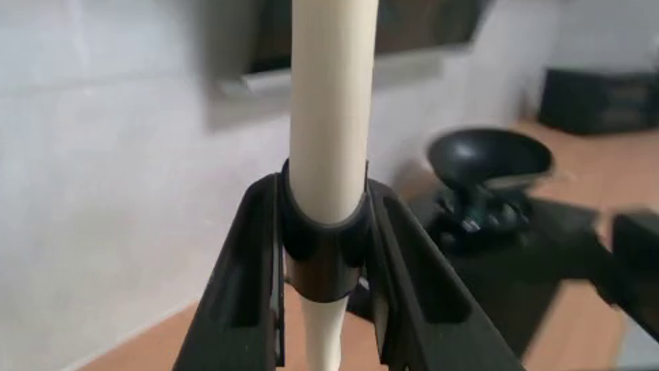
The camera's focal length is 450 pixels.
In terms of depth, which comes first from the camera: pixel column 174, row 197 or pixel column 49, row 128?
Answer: Pixel column 49, row 128
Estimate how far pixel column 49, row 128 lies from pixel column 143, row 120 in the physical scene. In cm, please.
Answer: 13.5 cm
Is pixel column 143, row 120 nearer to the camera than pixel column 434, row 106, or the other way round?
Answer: Pixel column 143, row 120
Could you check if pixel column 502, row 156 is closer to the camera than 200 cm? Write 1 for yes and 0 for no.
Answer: 1
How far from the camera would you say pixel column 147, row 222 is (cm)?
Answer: 69.4 cm
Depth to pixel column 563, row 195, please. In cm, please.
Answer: 115.2 cm
